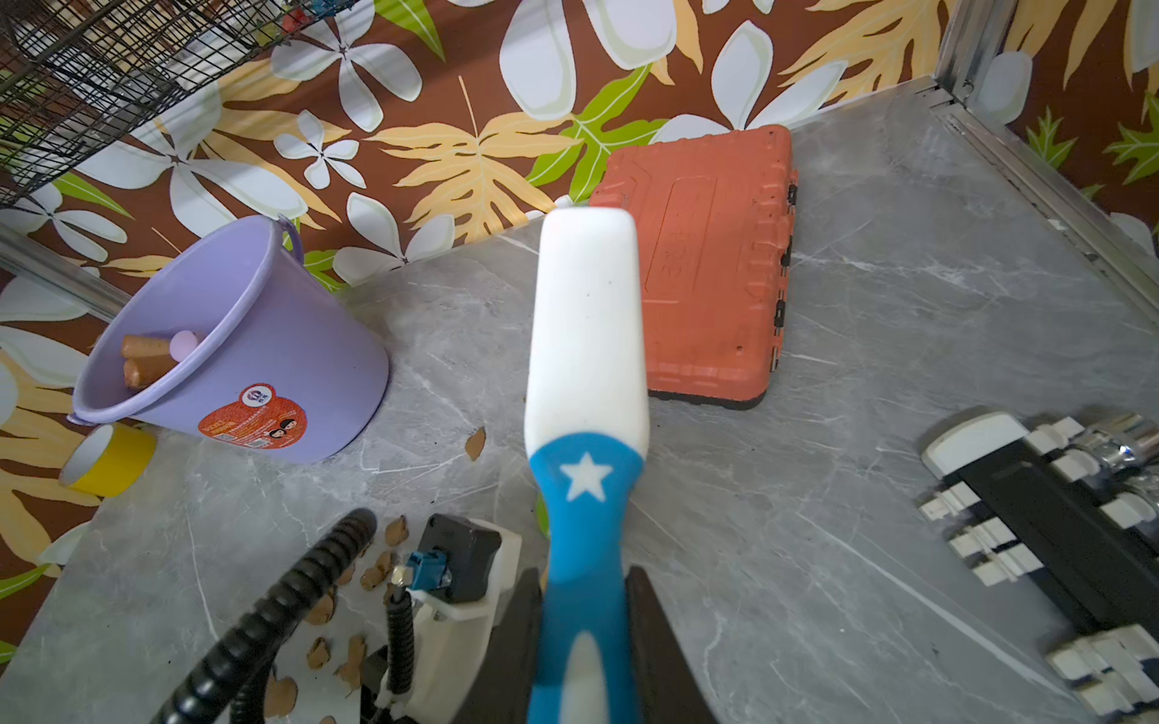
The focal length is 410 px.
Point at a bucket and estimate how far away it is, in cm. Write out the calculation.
Location: (279, 388)
Edge pixels: (220, 440), (262, 217)
Size in the image = √((262 - 220)² + (440 - 217)²) = 227 px
Real size ≈ 19.9 cm
Distance = focal length · real size / size in the image = 410 · 19.9 / 227 = 35.9 cm
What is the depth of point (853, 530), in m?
0.259
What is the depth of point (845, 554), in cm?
25.4
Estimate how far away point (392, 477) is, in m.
0.412
